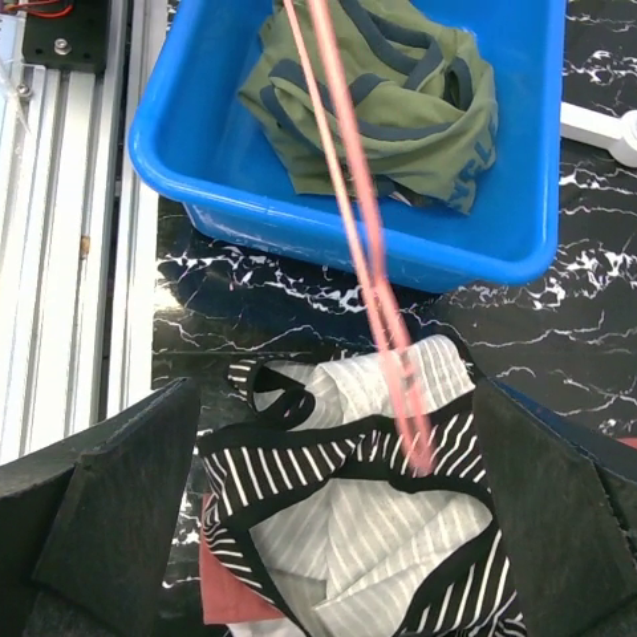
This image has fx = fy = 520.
For alignment with the olive garment at 376,106, is a left correction of the hand required?
Answer: No.
How far in front of the end effector tip, along its axis, is the olive garment at 376,106? Reply in plain English.
Answer: The olive garment at 376,106: 13 inches.
